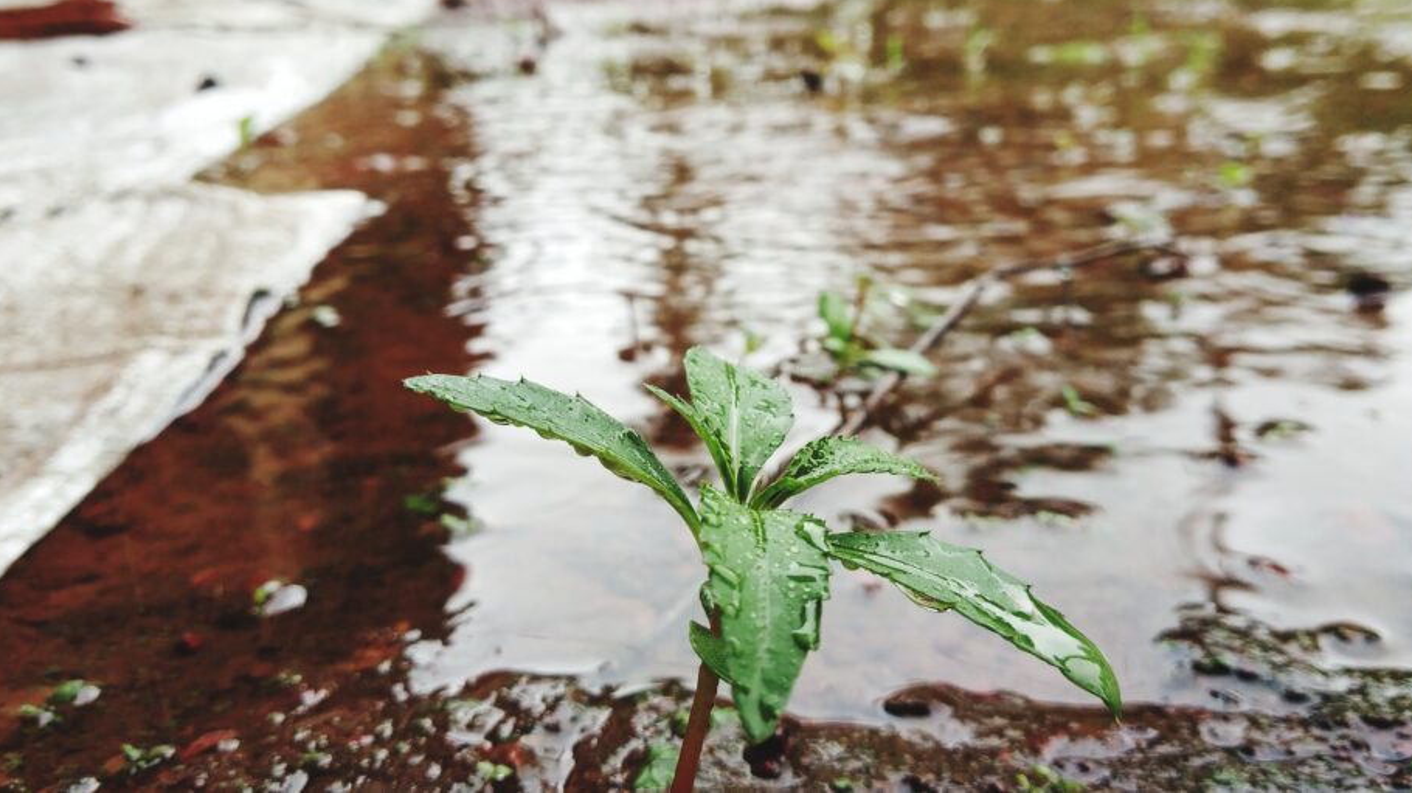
How far off is the plant stem at column 695, row 731 from the small weed sprout at column 778, row 537? Roughly is fine. Answer in a sentence.

I'd say 3 cm.

Which of the thin stick at column 975, row 297 or the small weed sprout at column 778, row 537 is the shorter distance from the camera? Answer in a sentence.

The small weed sprout is in front.

For this image, determine the depth of the plant stem at column 695, row 731. Roughly is fine. Answer in a sentence.

I'd estimate 21 cm.

